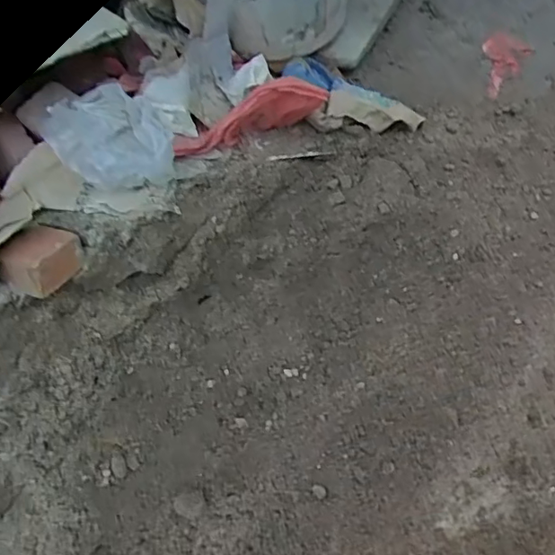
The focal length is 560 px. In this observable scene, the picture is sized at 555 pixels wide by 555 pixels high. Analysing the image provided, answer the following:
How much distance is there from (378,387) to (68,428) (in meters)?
0.420

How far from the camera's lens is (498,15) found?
3.744 ft

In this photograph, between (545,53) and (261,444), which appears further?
(545,53)

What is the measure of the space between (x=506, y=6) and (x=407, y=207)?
616 millimetres

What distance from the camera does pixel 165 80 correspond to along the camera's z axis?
31.71 inches

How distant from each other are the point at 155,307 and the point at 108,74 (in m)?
0.371

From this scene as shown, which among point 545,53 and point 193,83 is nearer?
point 193,83

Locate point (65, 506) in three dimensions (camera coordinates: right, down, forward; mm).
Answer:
(-270, 292, 718)

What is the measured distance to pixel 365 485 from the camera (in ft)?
2.414

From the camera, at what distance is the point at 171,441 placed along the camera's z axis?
0.787 metres

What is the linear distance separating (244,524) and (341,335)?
11.96 inches

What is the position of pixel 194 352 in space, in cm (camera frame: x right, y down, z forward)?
(-11.8, 10.7, 80.5)

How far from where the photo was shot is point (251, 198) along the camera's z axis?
81.1 cm

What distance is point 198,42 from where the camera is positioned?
2.695ft

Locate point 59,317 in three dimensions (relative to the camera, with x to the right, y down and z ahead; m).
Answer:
(-0.273, 0.050, 0.708)

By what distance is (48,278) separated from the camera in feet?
2.134

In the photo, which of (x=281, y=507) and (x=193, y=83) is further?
(x=193, y=83)

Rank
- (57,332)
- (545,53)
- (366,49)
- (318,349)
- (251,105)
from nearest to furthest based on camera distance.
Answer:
(57,332)
(251,105)
(318,349)
(366,49)
(545,53)

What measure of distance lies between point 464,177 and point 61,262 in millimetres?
636

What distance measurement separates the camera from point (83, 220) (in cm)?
71.4

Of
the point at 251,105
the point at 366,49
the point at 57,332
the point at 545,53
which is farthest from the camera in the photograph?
the point at 545,53

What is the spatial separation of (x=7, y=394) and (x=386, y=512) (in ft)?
1.623

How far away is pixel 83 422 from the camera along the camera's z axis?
73.4cm
